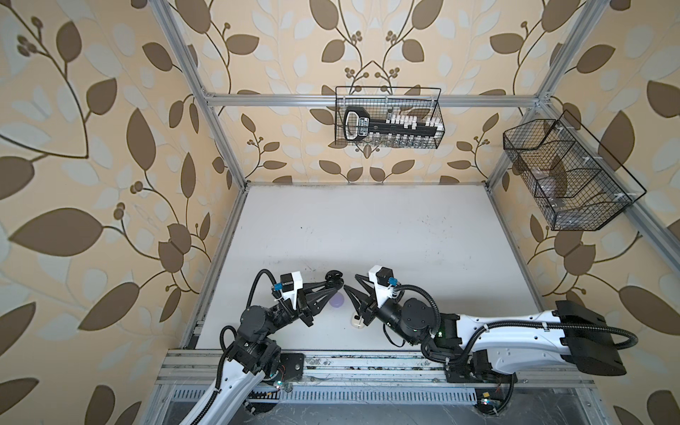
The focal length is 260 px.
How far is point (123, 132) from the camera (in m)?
0.632
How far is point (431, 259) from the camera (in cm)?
98.5
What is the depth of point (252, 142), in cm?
108.9
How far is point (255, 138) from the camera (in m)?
1.077
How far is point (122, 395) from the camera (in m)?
0.610
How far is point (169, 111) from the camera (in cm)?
78.8
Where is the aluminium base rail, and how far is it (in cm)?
(387, 369), 76.1 cm
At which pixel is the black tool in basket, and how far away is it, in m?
(357, 125), 0.851 m
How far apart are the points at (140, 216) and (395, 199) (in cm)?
91.7
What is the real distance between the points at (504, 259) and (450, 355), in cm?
59.3
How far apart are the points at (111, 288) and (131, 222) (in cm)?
15.6
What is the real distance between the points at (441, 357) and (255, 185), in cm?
104.2
